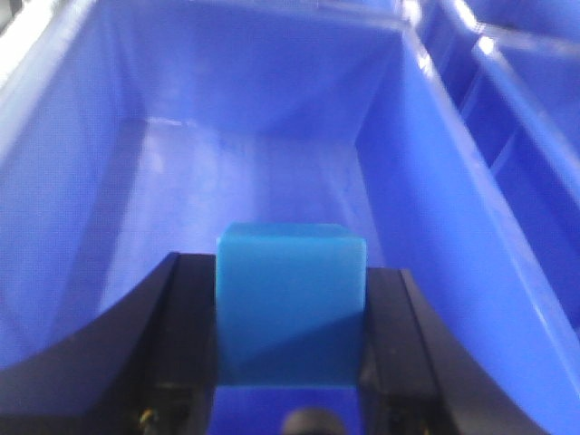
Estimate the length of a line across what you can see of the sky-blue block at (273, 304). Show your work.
Physical span ≈ 3.2 cm
Edges: (217, 304), (363, 304)
Span in pixels = 363 − 217 = 146 px
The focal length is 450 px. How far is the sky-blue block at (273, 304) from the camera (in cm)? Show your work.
Distance = focal length × physical span ÷ span in pixels = 450 × 3.2 ÷ 146 = 9.9 cm
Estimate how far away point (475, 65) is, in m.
0.526
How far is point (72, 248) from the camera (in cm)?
41.7
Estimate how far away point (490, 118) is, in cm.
48.6
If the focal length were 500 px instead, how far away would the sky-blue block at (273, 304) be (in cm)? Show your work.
Distance = focal length × physical span ÷ span in pixels = 500 × 3.2 ÷ 146 = 11.0 cm
